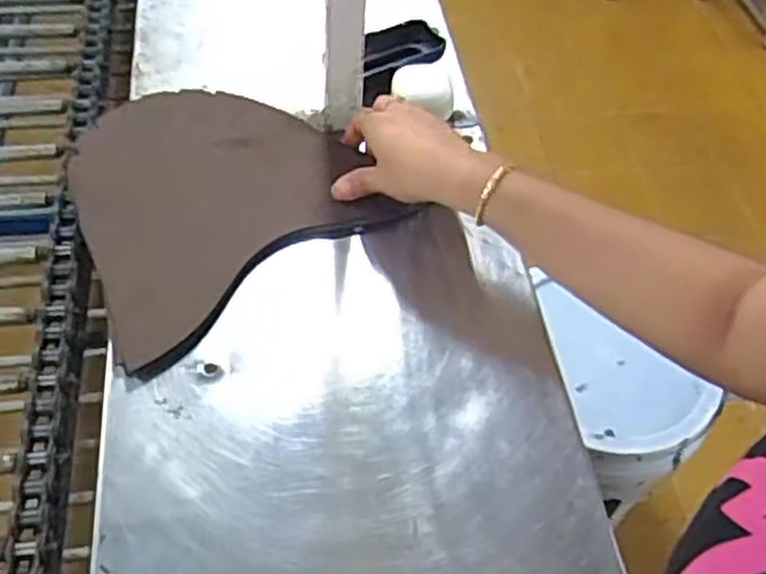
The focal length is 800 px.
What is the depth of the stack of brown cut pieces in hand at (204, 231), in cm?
62.4
